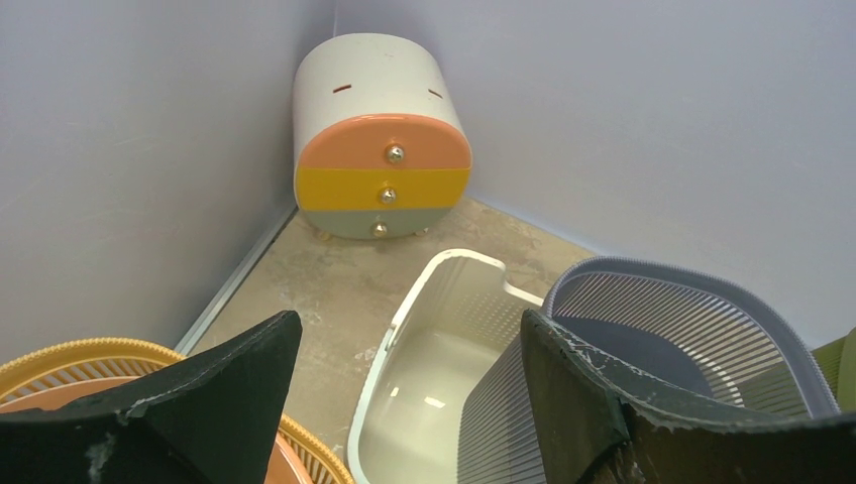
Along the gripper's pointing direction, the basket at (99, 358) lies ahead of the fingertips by 37 millimetres.
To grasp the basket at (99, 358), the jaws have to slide left.
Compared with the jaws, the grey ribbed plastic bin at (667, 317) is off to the right.
